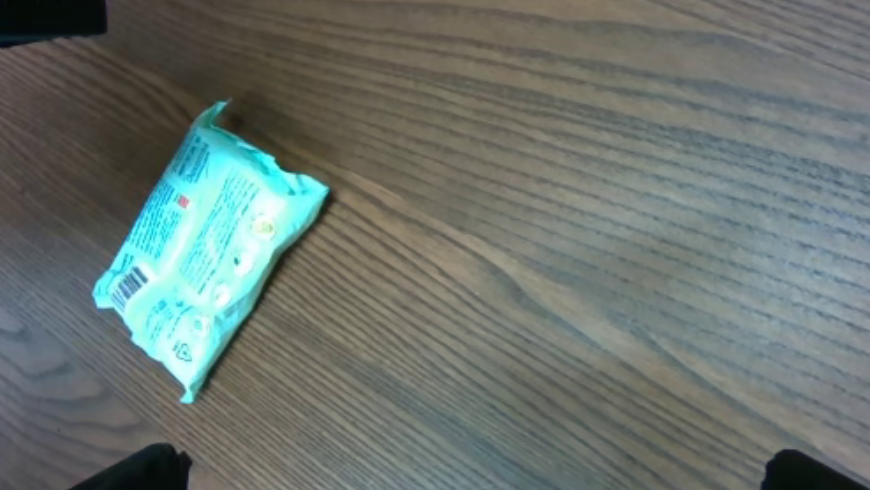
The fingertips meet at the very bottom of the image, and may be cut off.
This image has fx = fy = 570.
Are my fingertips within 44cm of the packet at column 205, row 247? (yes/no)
Yes
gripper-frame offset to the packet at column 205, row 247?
Left by 13.2cm, then down by 2.9cm, then forward by 16.8cm
